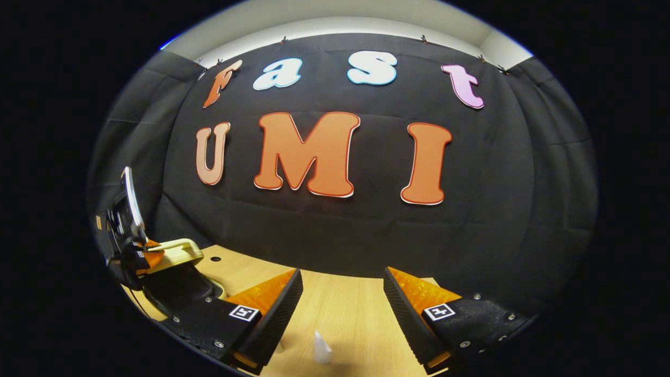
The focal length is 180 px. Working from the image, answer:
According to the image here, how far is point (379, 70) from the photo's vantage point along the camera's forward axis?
0.483 m

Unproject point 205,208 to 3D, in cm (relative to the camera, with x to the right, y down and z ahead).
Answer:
(-61.1, 10.0, 65.1)

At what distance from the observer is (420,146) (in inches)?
19.57

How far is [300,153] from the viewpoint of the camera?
544 millimetres

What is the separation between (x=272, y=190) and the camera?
22.90 inches

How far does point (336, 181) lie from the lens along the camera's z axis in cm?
53.9

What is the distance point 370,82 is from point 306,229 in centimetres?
63.1

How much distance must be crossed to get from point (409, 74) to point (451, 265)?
864mm

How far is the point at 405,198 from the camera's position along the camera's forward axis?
523mm

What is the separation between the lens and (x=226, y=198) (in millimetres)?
620

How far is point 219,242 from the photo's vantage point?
0.681m

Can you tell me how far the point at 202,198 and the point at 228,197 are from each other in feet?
0.620

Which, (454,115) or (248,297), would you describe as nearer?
(248,297)

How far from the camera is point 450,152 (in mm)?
483

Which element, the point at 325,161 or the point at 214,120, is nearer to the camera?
the point at 325,161

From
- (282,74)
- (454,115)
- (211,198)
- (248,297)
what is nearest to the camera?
(248,297)

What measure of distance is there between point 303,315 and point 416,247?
45.9cm

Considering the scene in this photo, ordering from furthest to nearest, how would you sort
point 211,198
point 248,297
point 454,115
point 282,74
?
1. point 211,198
2. point 282,74
3. point 454,115
4. point 248,297

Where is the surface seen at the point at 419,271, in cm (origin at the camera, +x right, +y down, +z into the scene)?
(33.1, 36.9, 55.9)

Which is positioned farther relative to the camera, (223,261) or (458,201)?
(223,261)

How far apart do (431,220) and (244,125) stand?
2.623 feet

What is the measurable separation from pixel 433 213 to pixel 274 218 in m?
0.564

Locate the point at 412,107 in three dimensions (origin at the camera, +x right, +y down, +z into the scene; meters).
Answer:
(0.257, -0.311, 0.485)
